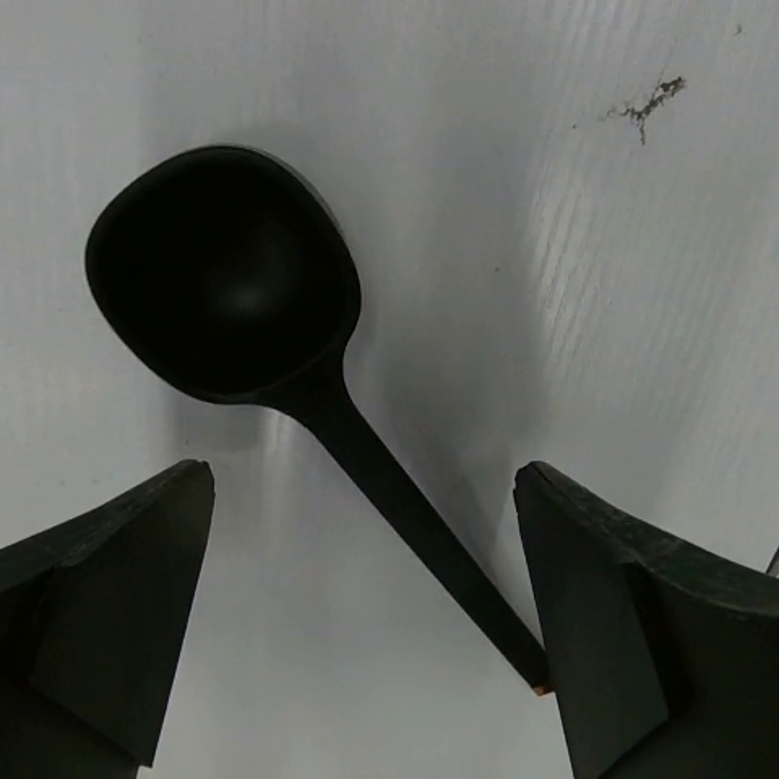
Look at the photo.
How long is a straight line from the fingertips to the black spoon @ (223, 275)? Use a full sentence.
The black spoon @ (223, 275) sits 5.4 cm from the gripper's fingertips.
